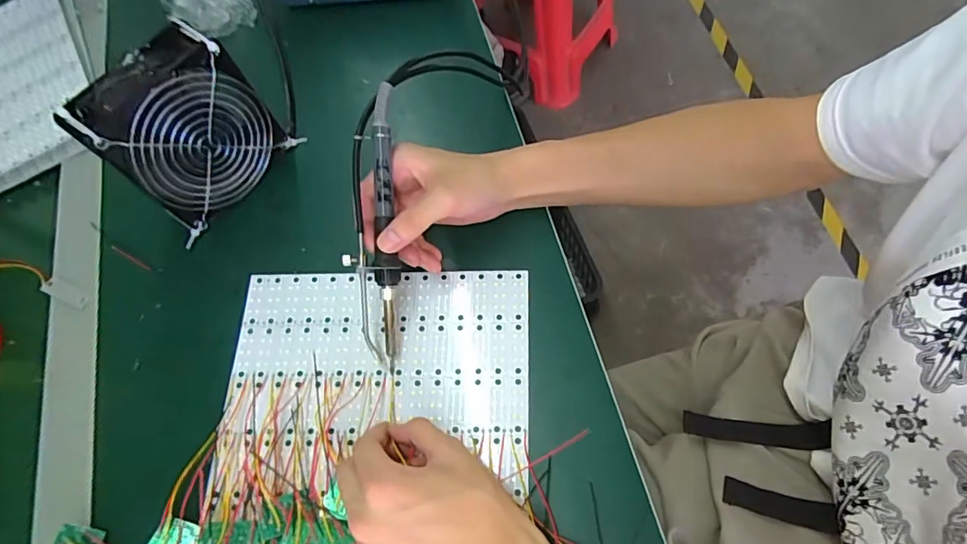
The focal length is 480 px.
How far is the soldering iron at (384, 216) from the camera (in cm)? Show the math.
Opposite edges: (378, 87), (388, 370)
Physical span across the view ≈ 21.4 cm
Span in the image = √((388 - 378)² + (370 - 87)²) = 283 px
Depth = focal length × physical span / span in the image = 480 × 21.4 / 283 = 36.3 cm
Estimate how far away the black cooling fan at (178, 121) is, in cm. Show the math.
Opposite edges: (122, 61), (244, 199)
Physical span across the view ≈ 15.2 cm
Span in the image = √((244 - 122)² + (199 - 61)²) = 184 px
Depth = focal length × physical span / span in the image = 480 × 15.2 / 184 = 39.7 cm
